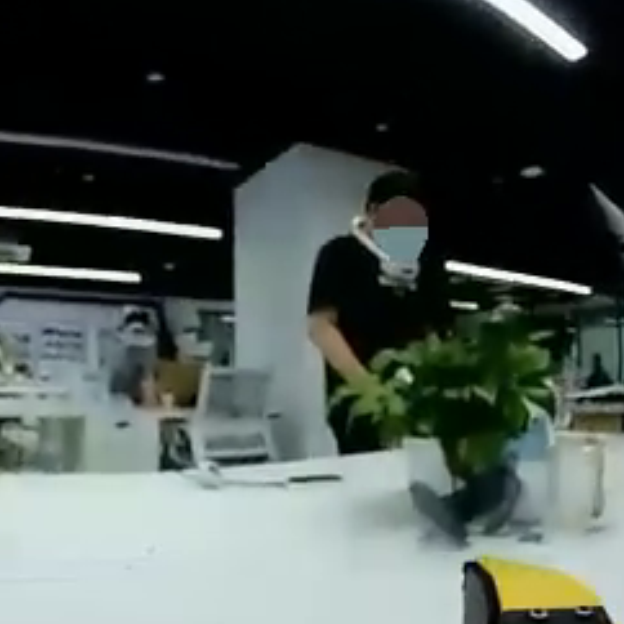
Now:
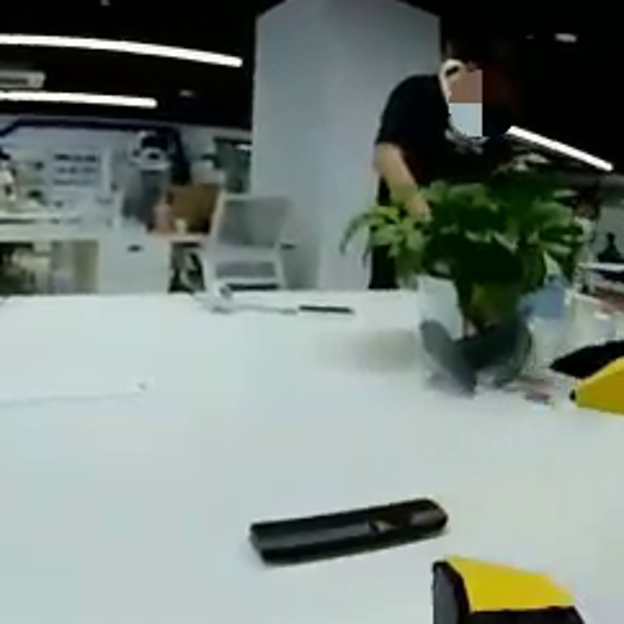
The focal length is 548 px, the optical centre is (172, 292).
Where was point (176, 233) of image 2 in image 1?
[163, 408]
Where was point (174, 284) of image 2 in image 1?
[163, 461]
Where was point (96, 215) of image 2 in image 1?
[83, 390]
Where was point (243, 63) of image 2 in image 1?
[223, 234]
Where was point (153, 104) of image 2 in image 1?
[137, 278]
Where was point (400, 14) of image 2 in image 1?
[373, 173]
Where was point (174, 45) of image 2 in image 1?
[155, 218]
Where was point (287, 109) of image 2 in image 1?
[268, 279]
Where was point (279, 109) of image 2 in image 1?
[260, 279]
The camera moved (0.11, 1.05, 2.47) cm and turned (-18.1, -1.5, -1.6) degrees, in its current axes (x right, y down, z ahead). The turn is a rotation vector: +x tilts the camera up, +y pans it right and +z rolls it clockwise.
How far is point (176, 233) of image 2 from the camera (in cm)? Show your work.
In image 1: (163, 408)
Lens distortion: small
Without the rotation = (163, 408) rotated by (18.1, 1.5, 1.6) degrees = (177, 233)
Shift in x = 177 − 176 = 1 px, too small to triangulate
Depth ≈ 287.8 cm
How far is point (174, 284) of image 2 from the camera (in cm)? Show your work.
In image 1: (163, 461)
Lens distortion: small
Without the rotation = (163, 461) rotated by (18.1, 1.5, 1.6) degrees = (175, 283)
Shift in x = 175 − 174 = 1 px, too small to triangulate
Depth ≈ 296.7 cm
